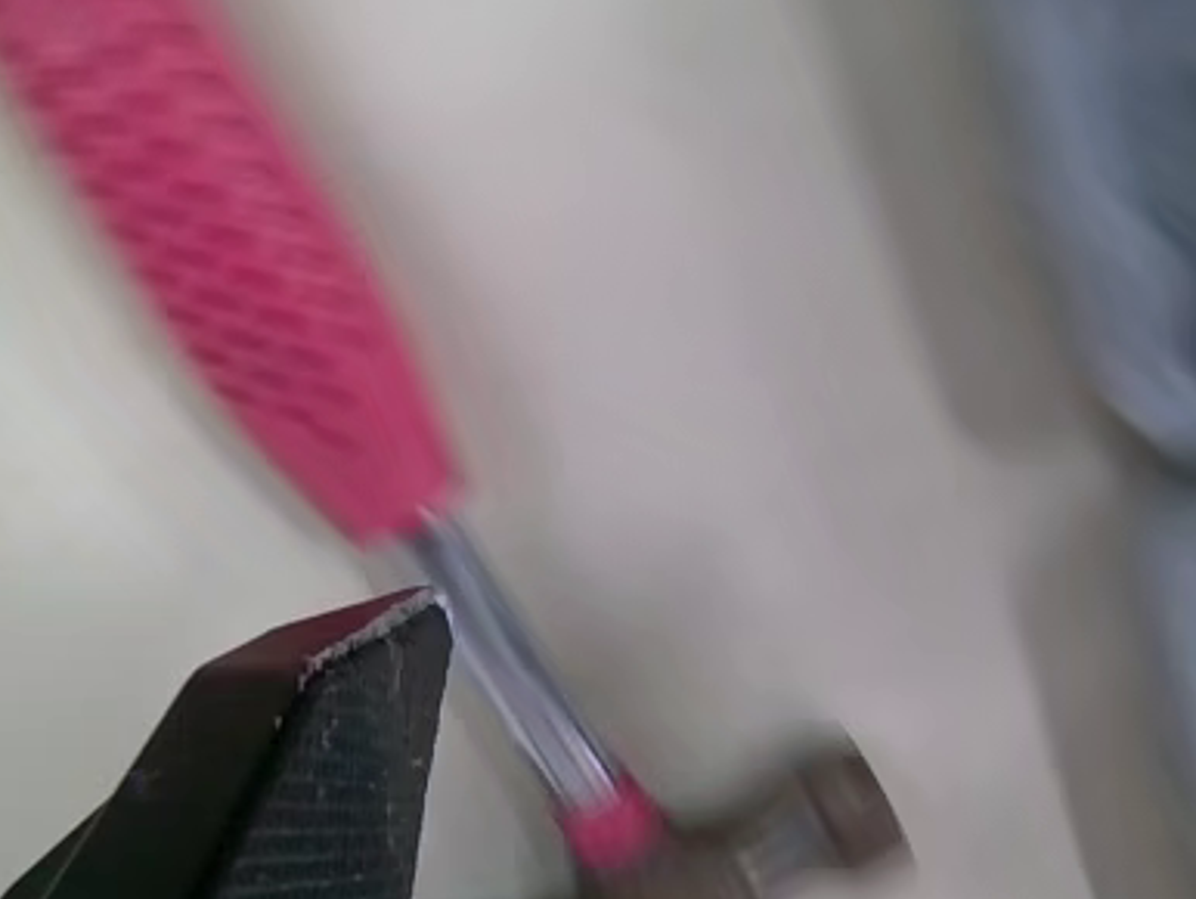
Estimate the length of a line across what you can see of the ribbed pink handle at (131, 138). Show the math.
Real size ≈ 1.9 cm
Endpoints: (73, 178), (238, 68)
Apparent size = √((238 − 73)² + (178 − 68)²) = 198 px
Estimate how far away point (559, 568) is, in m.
0.151
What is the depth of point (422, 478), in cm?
13.3
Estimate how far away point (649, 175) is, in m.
0.136
